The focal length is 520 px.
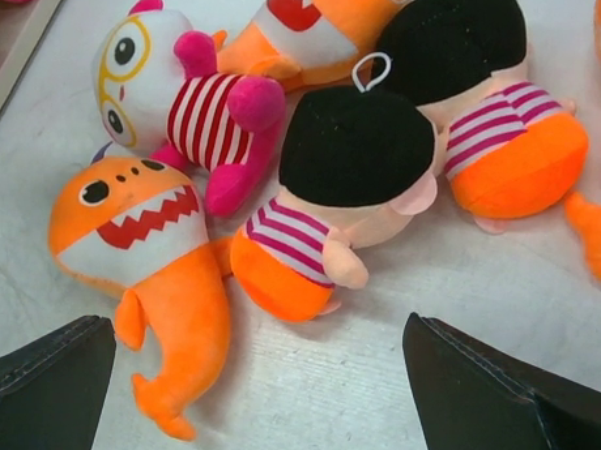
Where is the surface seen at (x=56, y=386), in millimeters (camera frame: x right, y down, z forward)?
(-53, 35, 105)

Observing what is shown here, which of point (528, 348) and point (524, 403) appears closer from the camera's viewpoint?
point (524, 403)

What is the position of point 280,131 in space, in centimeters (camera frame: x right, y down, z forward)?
(-1.7, -7.7, 42.8)

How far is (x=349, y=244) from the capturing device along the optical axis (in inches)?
13.61

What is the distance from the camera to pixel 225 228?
43.8 cm

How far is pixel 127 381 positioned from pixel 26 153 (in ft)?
0.96

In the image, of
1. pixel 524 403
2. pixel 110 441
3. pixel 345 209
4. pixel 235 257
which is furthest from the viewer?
pixel 110 441

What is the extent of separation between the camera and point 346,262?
330 mm

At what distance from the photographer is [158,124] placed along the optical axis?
0.42m

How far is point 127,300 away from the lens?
0.36 meters

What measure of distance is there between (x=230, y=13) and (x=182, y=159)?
196mm

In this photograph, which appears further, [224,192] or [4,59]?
[4,59]

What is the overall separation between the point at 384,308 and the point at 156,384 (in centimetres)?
17.1

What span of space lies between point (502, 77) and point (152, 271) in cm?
27.3

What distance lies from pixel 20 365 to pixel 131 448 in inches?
12.85

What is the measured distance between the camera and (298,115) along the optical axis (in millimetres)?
352

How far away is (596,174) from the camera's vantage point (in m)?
0.38

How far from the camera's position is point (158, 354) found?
15.92 inches

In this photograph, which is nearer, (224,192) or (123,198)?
(123,198)

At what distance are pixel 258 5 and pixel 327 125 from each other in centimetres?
28.1

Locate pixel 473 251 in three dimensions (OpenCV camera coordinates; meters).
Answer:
(0.125, 0.019, 0.382)

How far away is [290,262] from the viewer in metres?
0.34

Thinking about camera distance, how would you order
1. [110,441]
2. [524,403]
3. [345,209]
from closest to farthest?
[524,403]
[345,209]
[110,441]
